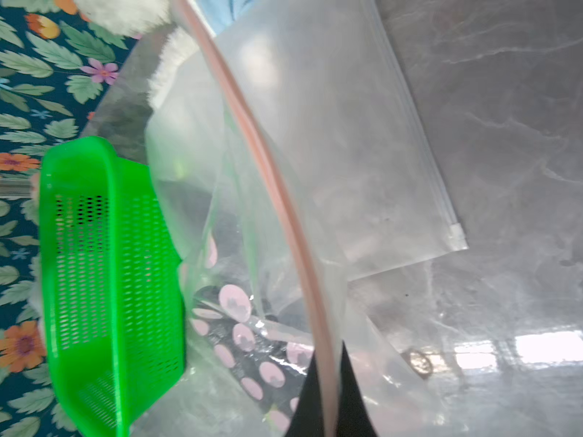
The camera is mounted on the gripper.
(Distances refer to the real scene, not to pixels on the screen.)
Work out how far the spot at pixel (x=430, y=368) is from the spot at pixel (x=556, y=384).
8.0 cm.
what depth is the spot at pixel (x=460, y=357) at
18.1 cm.
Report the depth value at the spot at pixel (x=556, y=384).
14.6 cm.
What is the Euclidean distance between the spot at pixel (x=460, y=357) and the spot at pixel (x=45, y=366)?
94.0 cm.
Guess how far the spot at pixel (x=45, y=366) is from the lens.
71.0 cm.
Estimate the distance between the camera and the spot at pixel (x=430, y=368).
19.5 cm.
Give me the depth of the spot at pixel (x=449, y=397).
18.8 cm.
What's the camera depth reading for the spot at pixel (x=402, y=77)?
19.3 cm.
